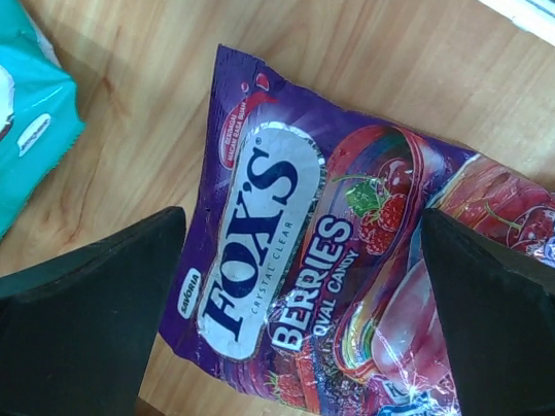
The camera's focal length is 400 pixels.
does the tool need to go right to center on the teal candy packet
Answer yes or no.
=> no
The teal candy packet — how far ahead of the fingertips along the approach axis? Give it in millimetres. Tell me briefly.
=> To be level with the teal candy packet, the gripper must still advance 31mm.
